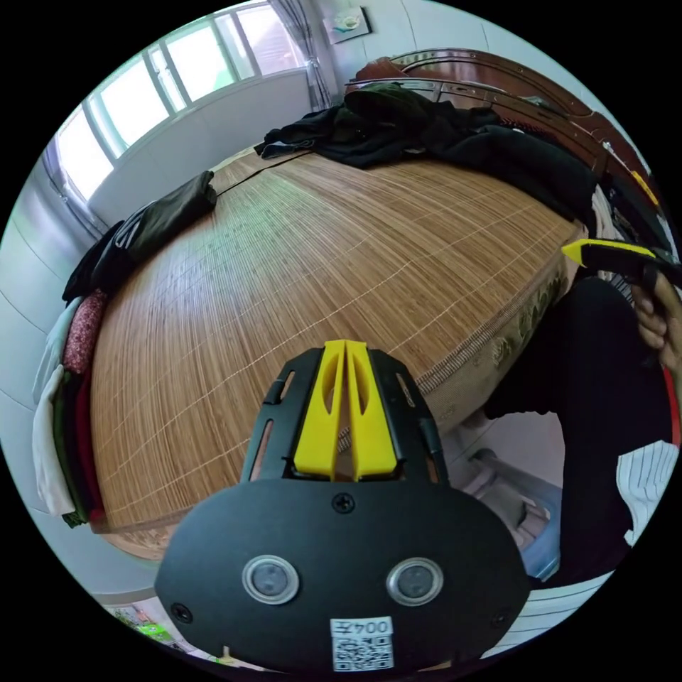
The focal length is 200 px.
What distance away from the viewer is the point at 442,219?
286 millimetres

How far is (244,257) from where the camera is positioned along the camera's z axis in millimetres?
326

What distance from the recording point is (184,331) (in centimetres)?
27.9

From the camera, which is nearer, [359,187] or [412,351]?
[412,351]

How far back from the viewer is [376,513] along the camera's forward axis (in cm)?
4.3

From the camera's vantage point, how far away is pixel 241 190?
0.511 metres

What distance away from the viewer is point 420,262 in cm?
25.2

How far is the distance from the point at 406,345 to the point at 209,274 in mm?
383

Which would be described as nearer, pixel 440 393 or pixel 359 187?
pixel 440 393

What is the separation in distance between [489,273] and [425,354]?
0.161m

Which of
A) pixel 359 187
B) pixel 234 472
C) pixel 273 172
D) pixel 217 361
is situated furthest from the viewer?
pixel 273 172

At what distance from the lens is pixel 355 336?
0.730ft

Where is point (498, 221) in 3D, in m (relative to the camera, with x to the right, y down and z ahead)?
(0.294, -0.240, 0.266)

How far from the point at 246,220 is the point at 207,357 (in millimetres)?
356

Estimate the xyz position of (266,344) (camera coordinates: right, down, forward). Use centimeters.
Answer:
(-9.8, -0.5, 24.2)

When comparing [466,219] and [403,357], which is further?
[466,219]

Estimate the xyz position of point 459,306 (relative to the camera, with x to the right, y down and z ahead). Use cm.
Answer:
(14.0, -5.0, 21.5)

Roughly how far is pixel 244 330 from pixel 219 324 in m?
0.053

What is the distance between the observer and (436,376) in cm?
19.1

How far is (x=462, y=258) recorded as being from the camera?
0.793ft

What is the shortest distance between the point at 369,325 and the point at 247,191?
65.2 centimetres

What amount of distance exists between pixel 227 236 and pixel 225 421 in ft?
1.336

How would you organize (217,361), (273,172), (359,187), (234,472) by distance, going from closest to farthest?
(234,472)
(217,361)
(359,187)
(273,172)
